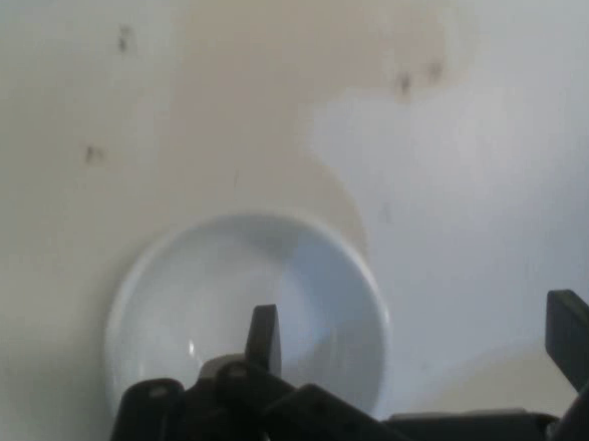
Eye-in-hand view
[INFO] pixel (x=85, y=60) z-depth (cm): 38.8
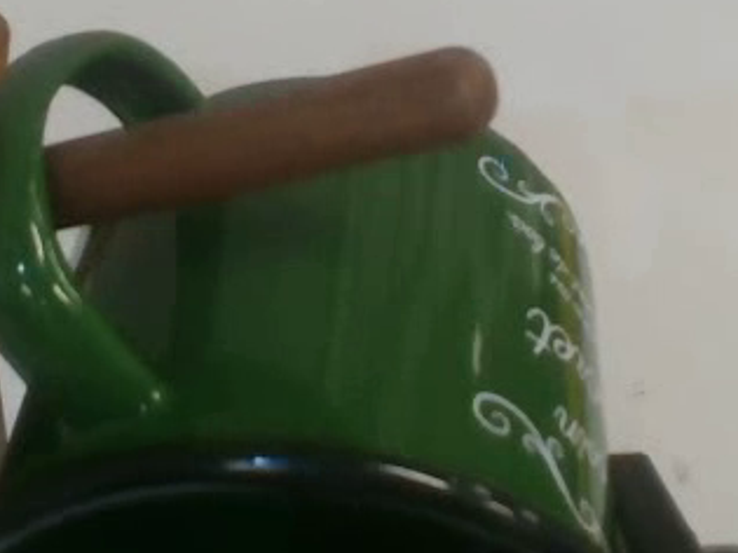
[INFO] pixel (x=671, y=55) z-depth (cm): 55.6
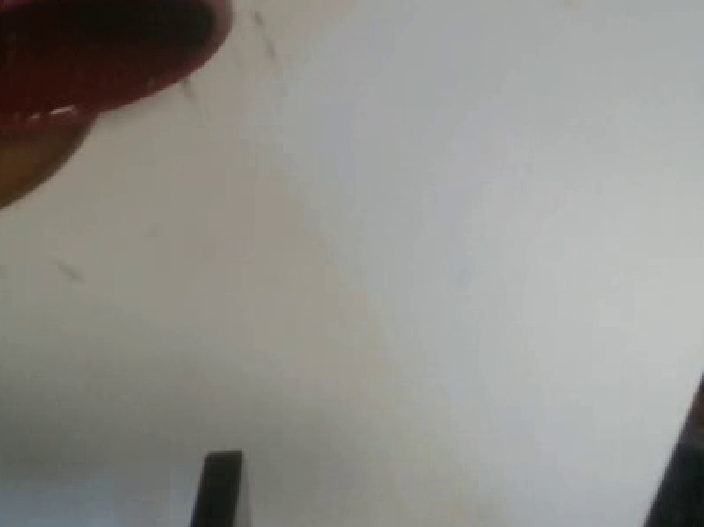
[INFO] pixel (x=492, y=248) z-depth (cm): 40.6
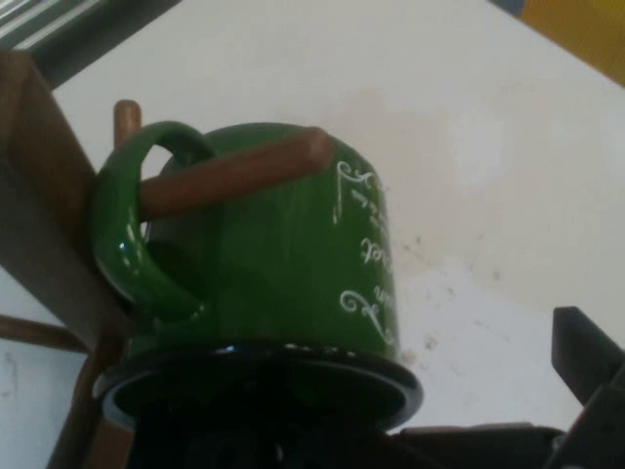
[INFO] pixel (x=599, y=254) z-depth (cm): 44.2
